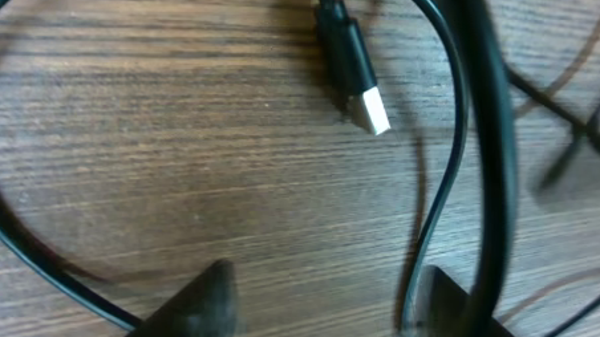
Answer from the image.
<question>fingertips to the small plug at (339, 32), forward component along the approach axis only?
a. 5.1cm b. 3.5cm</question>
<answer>b. 3.5cm</answer>
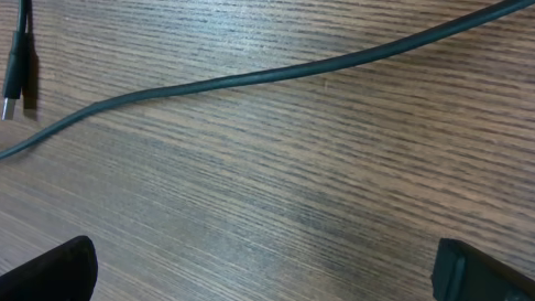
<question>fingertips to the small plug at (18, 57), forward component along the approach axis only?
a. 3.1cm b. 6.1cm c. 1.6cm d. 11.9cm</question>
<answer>d. 11.9cm</answer>
